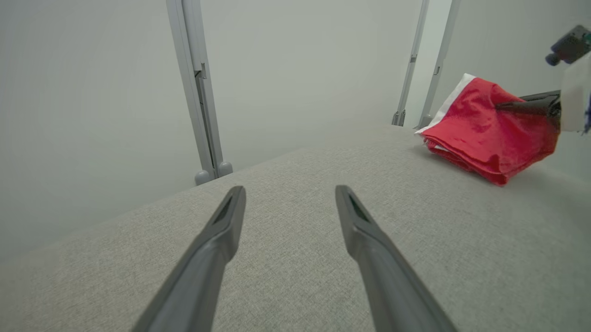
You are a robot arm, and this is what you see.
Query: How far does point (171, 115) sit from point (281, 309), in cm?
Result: Just about 49.9cm.
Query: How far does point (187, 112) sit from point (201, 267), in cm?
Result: Just about 54.8cm.
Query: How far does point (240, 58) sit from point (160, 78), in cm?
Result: Just about 19.7cm.
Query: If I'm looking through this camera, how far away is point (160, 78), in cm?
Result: 46.5cm, roughly.
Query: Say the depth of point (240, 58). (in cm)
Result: Around 56.4cm.
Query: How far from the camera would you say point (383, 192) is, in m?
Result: It's 0.294m away.
